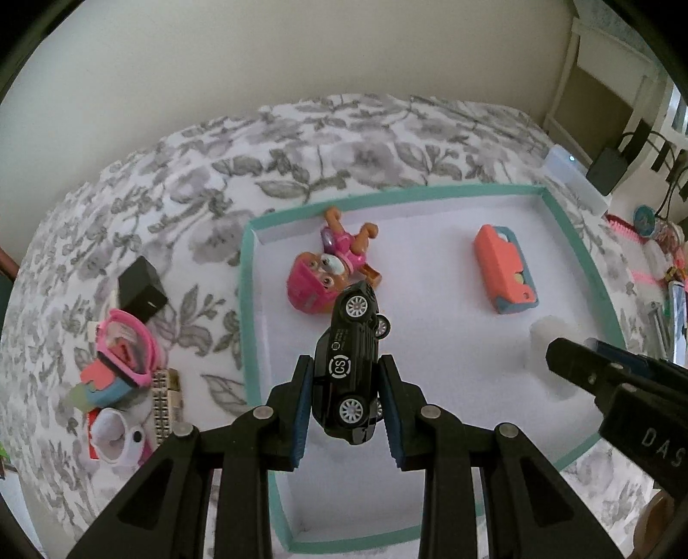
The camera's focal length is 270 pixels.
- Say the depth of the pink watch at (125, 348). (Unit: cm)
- roughly 16.1 centimeters
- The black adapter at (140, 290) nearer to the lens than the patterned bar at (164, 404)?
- no
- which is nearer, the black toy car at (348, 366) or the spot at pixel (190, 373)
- the black toy car at (348, 366)
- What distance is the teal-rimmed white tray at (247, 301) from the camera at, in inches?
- roughly 6.6 inches
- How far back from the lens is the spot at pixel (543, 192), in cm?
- roughly 20.0 centimeters
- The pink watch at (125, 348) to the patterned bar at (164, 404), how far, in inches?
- roughly 2.5 inches
